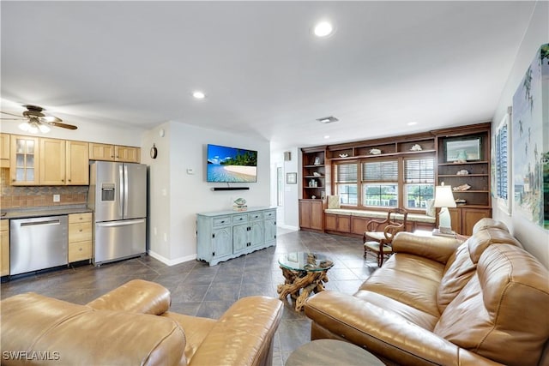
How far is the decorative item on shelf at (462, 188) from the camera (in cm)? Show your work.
Edge pixels: (453, 190), (470, 186)
Real size ≈ 35.3 cm
Size in the image = √((470 - 453)² + (190 - 186)²) = 17 px
Focal length ≈ 230 px
Distance from the camera = focal length · real size / size in the image = 230 · 35.3 / 17 = 477.6 cm
